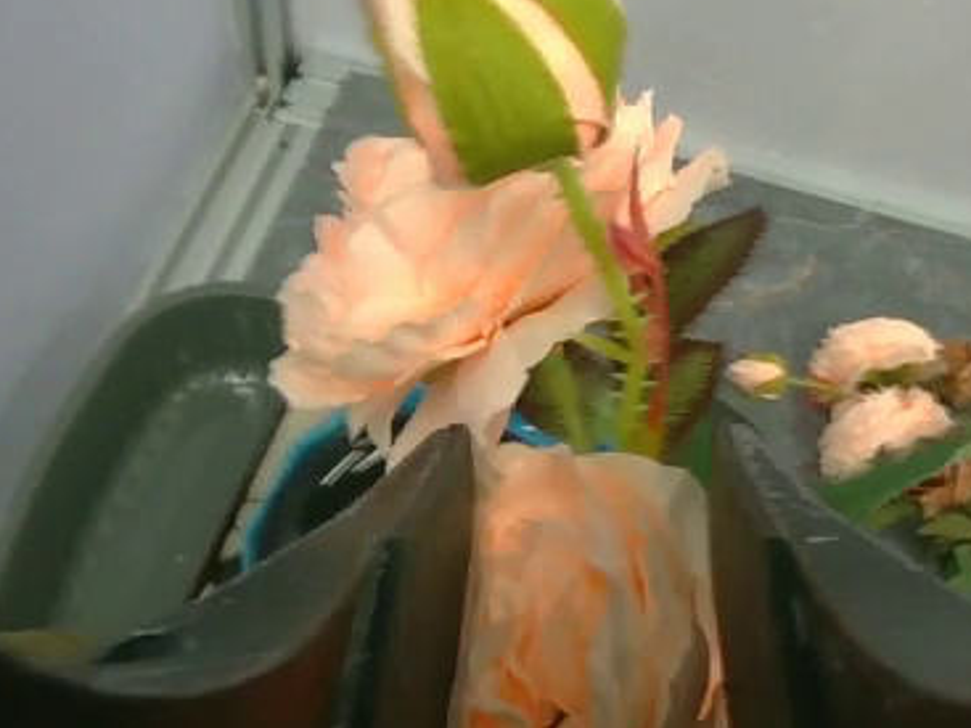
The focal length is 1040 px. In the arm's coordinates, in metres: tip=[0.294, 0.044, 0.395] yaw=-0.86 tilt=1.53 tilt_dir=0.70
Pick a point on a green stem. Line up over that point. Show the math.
Green stem: at (628, 438)
Spot straight below the gripper: (588, 452)
Error right in the image ≈ 0.006 m
Error up in the image ≈ 0.005 m
Image right, in the arm's axes = (cos(yaw), sin(yaw)) = (cos(-0.86), sin(-0.86)) = (0.652, -0.758)
Image up, in the arm's axes = (-sin(yaw), cos(yaw)) = (0.758, 0.652)
Move = error right * image right + error up * image up = 0.006 * (0.652, -0.758) + 0.005 * (0.758, 0.652) = (0.008, -0.001) m
New position = tip + move = (0.294, 0.044) + (0.008, -0.001) = (0.302, 0.043) m
Length of the move = sqrt(0.008^2 + (-0.001)^2) = 0.008 m
Lined up to begin with (within 0.02 m)? 0.008 < 0.02, so yes
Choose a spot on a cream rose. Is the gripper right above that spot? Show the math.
Cream rose: at (887, 422)
Spot straight below the gripper: (588, 452)
Error right in the image ≈ 0.215 m
Error up in the image ≈ 0.222 m
Image right, in the arm's axes = (cos(yaw), sin(yaw)) = (cos(-0.86), sin(-0.86)) = (0.652, -0.758)
Image up, in the arm's axes = (-sin(yaw), cos(yaw)) = (0.758, 0.652)
Move = error right * image right + error up * image up = 0.215 * (0.652, -0.758) + 0.222 * (0.758, 0.652) = (0.308, -0.018) m
New position = tip + move = (0.294, 0.044) + (0.308, -0.018) = (0.602, 0.026) m
Length of the move = sqrt(0.308^2 + (-0.018)^2) = 0.309 m
Lined up (within 0.02 m)? 0.309 >= 0.02, so no
